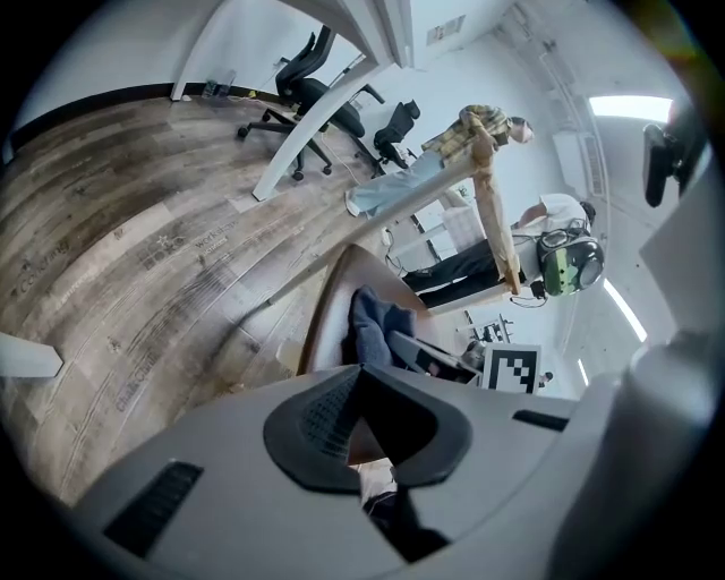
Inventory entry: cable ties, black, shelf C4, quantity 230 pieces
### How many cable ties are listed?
The entry lists 230 pieces.

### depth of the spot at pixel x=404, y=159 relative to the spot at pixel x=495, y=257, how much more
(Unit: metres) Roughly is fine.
1.66

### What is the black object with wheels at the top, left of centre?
It is an office chair.

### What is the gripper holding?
Nothing that can be clearly seen

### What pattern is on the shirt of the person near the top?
Plaid

